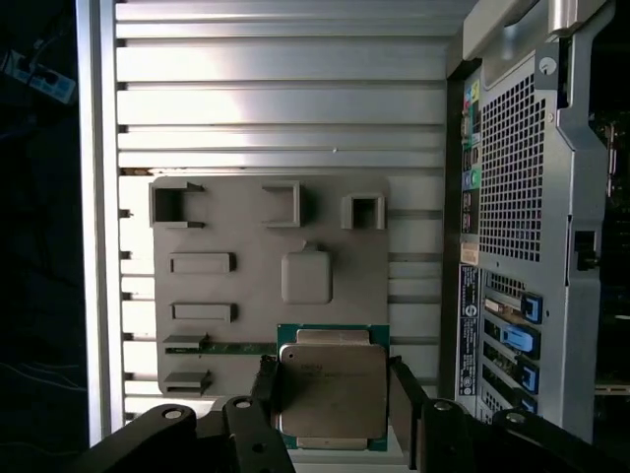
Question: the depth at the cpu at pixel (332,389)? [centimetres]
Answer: Estimated at 15.2 cm.

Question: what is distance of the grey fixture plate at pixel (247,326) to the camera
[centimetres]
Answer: Looks like 36.6 cm.

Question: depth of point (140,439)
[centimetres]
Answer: I'd say 8.8 cm.

